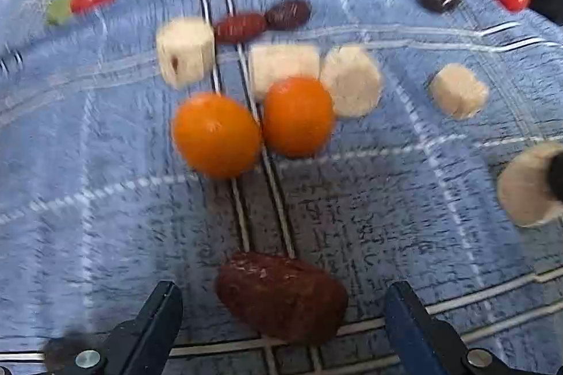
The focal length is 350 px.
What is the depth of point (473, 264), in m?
0.127
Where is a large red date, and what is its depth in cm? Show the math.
Location: (283, 303)
Endpoints: (217, 274), (343, 320)
Size in pixels = √((343 - 217)² + (320 - 274)²) = 134 px
Actual size ≈ 4.4 cm
Depth = focal length × actual size / size in pixels = 350 × 4.4 / 134 = 11.5 cm
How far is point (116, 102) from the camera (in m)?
0.167
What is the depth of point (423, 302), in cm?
12.2
